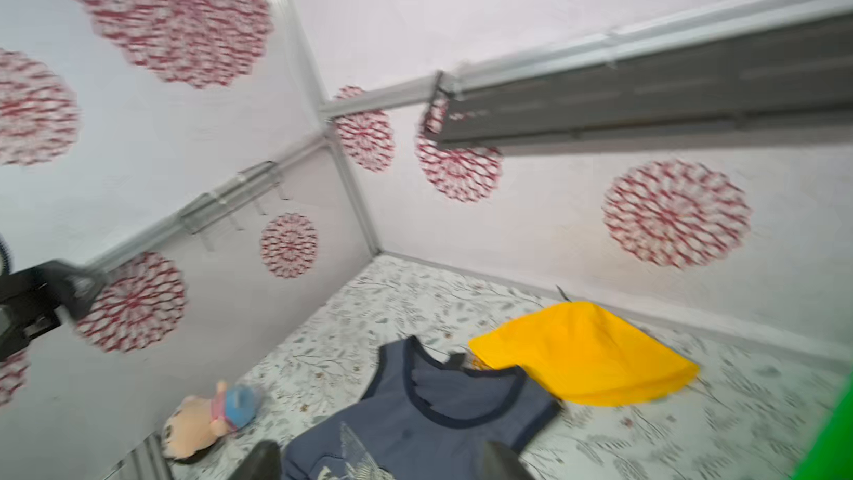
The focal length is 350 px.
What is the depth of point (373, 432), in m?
0.616
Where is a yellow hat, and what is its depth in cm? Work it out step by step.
Position in the image: (594, 360)
Endpoints: (564, 399), (604, 309)
Apparent size = √((604 - 564)² + (399 - 309)²) = 98 px
Physical size ≈ 16.6 cm
Depth = focal length × physical size / apparent size = 350 × 16.6 / 98 = 59.3 cm
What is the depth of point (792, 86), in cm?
30.5
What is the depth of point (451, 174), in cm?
77.7
